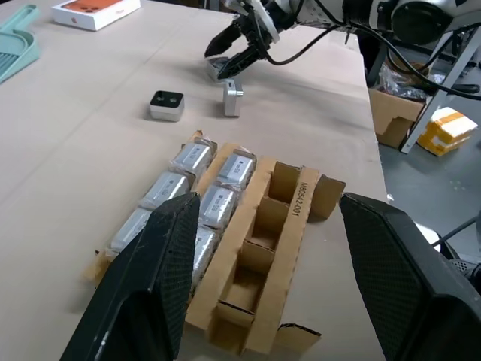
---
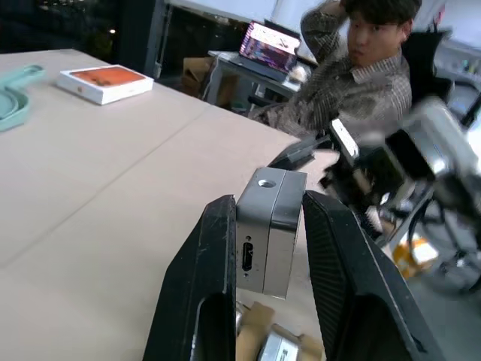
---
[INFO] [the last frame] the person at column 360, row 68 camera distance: 925mm
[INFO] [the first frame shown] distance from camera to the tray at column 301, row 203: 267mm
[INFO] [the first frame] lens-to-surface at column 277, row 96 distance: 464mm
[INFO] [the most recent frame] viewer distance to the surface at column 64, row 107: 482mm
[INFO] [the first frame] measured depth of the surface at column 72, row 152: 340mm
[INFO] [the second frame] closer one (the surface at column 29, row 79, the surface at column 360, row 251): The surface at column 360, row 251
